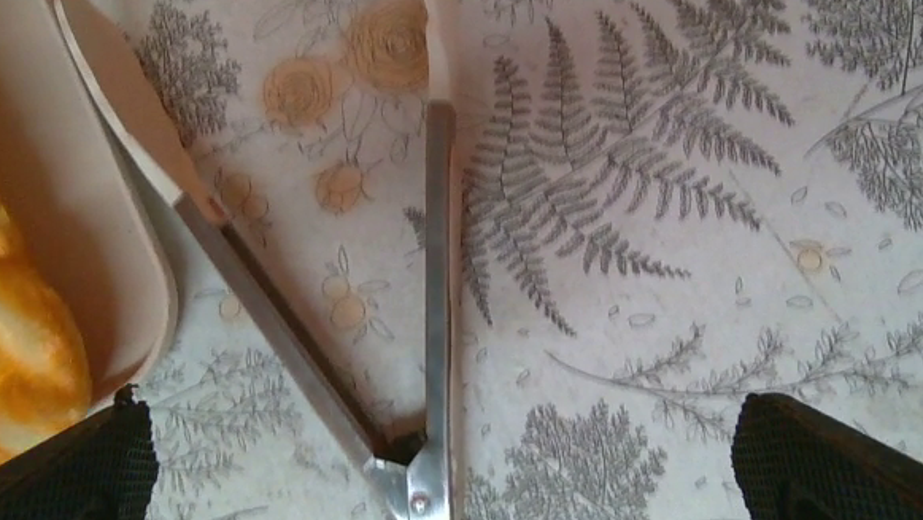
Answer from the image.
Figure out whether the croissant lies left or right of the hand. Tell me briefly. With the gripper as reference, the croissant sits to the left.
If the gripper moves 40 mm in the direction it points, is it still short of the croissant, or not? yep
